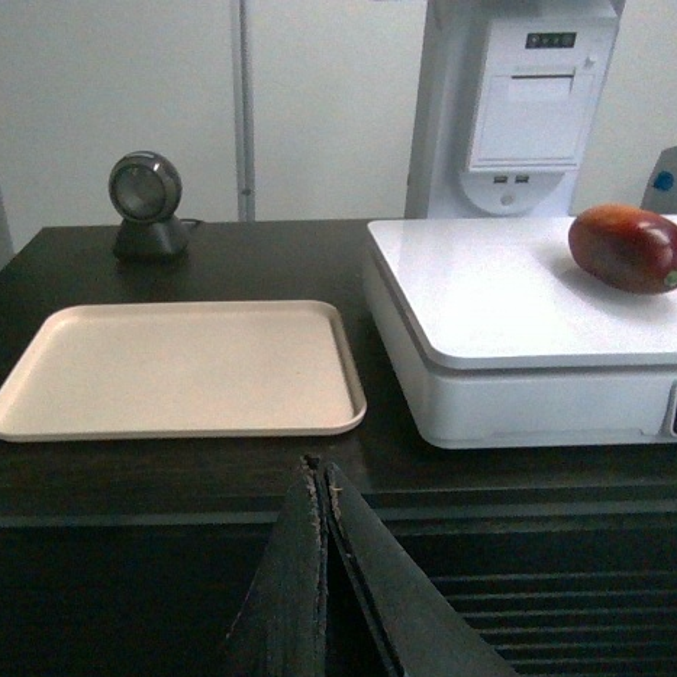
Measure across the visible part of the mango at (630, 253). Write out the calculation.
Physical span ~ 6.1 cm
Edge pixels: (621, 290), (642, 210)
Apparent span = sqrt((642 - 621)**2 + (290 - 210)**2) = 83 px
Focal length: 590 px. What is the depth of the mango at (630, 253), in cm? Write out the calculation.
Distance from the camera = focal length * physical span / apparent span = 590 * 6.1 / 83 = 43.4 cm
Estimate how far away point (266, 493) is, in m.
0.395
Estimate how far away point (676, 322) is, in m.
0.402
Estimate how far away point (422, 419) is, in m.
0.404
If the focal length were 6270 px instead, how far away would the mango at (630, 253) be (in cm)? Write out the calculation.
Distance from the camera = focal length * physical span / apparent span = 6270 * 6.1 / 83 = 460.8 cm
